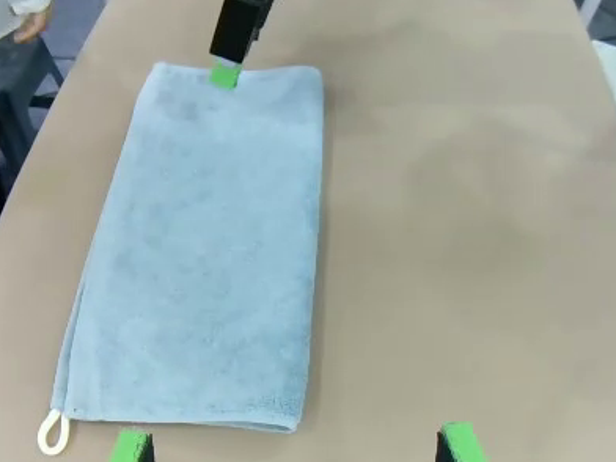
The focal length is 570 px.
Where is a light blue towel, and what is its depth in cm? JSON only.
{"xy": [190, 326], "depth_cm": 40.5}
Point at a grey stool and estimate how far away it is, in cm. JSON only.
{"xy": [19, 69], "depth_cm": 117.9}
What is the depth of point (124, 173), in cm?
46.4
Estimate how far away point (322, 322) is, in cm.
41.6
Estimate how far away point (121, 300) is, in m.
0.411
